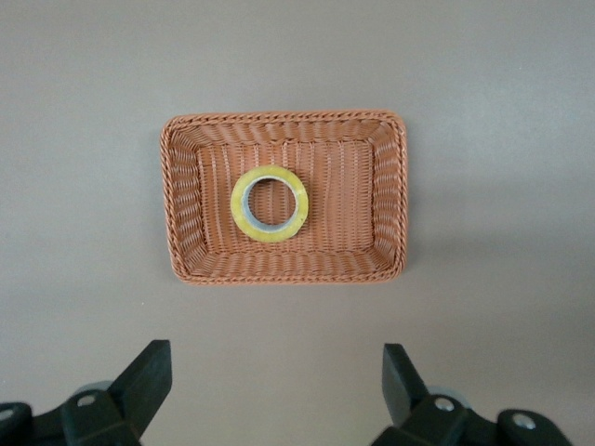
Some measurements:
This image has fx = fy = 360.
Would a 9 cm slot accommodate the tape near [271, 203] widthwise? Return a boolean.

false

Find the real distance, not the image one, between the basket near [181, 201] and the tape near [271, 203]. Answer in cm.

13.5

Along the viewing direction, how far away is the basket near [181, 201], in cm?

53.6

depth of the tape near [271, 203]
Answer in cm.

57.1

